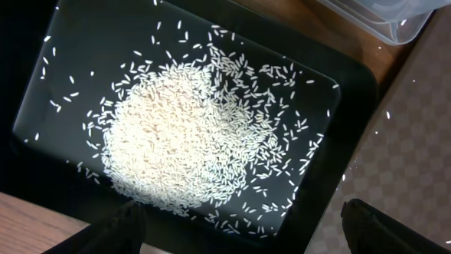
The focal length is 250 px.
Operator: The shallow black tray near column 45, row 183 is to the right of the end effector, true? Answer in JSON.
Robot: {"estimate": false}
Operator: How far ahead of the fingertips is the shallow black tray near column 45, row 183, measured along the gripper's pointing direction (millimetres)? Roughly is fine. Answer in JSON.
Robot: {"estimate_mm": 87}
